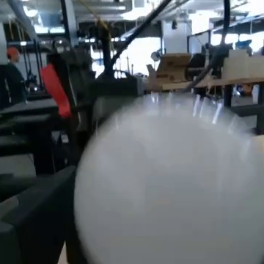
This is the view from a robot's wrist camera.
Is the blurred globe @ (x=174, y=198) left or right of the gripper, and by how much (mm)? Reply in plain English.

Relative to the jaws, the side-to-side position of the blurred globe @ (x=174, y=198) is 4 mm right.

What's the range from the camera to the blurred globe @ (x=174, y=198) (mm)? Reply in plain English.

The scene depth at the blurred globe @ (x=174, y=198) is 68 mm.

